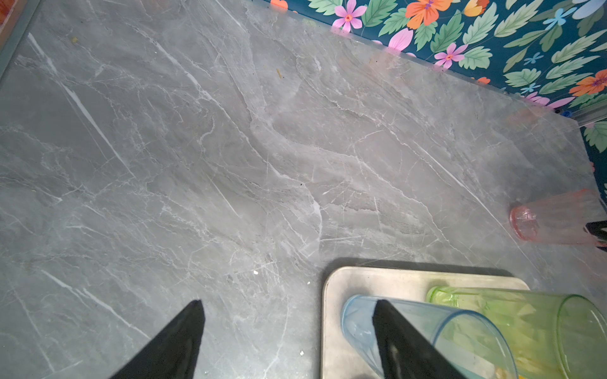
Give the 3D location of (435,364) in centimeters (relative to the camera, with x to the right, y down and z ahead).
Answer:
(4.1, 4.6, 6.0)

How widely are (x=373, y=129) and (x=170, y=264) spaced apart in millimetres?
353

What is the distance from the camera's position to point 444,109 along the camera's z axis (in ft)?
1.41

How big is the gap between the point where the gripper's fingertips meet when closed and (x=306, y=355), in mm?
211

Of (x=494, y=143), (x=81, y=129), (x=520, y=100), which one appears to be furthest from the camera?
(x=520, y=100)

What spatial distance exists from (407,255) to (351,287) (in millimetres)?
110

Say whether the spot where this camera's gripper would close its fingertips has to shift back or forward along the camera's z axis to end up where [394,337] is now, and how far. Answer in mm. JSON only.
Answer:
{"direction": "back", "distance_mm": 17}

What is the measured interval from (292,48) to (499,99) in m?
0.50

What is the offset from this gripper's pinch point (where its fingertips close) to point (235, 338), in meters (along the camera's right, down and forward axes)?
(-0.062, 0.104, 0.146)

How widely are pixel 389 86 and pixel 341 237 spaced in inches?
11.46

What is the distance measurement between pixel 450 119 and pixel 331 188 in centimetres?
31.3

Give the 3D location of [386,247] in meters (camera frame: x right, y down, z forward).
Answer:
(0.142, 0.080, 0.320)

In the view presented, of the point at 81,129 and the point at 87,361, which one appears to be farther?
the point at 81,129

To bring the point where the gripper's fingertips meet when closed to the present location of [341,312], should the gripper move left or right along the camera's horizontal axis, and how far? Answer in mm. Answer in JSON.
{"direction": "right", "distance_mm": 66}

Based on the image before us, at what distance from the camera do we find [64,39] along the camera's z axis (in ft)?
0.87

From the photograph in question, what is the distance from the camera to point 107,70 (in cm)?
27.0

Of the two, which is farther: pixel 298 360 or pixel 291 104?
pixel 291 104

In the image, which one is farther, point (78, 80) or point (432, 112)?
point (432, 112)

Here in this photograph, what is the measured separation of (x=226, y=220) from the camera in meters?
0.27

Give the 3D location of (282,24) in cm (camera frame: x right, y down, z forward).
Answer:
(-1.5, -26.9, 36.8)

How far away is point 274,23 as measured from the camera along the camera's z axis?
14.28 inches

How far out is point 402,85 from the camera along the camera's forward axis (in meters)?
0.41

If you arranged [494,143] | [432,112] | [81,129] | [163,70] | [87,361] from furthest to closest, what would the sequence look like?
1. [494,143]
2. [432,112]
3. [163,70]
4. [81,129]
5. [87,361]

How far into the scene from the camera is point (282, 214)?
0.945 ft

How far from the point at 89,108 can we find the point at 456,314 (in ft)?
1.37

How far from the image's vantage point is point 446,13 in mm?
390

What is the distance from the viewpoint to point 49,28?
263mm
